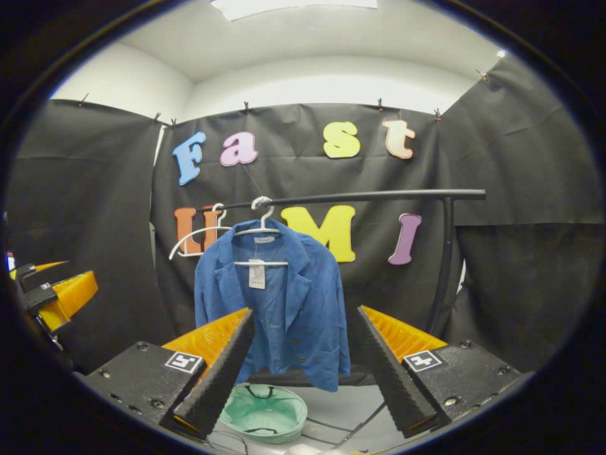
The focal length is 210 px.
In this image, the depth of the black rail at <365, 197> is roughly 0.358 m.
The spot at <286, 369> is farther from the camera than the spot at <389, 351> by 0.506 m.
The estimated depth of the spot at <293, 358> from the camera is 0.578 m.
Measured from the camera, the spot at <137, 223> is 0.854 m away.
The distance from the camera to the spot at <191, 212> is 0.988 m.
